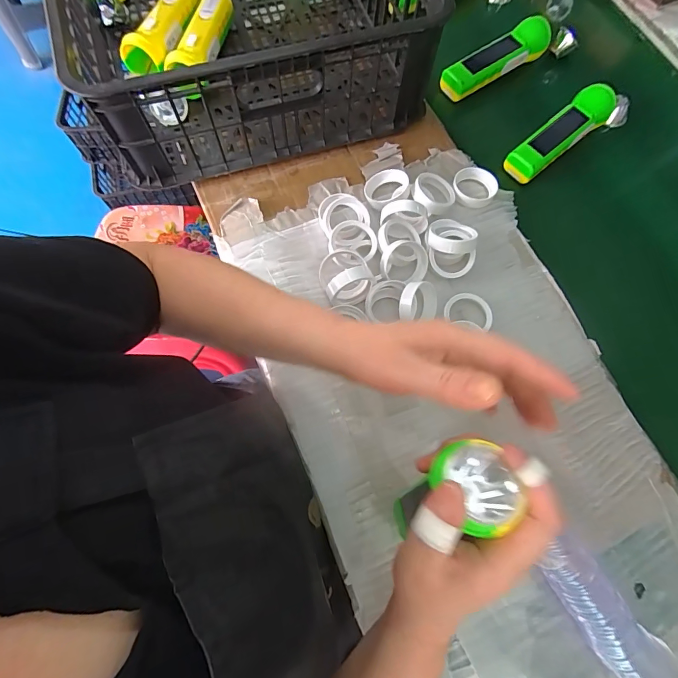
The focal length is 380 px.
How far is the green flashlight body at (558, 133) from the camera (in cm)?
47.9
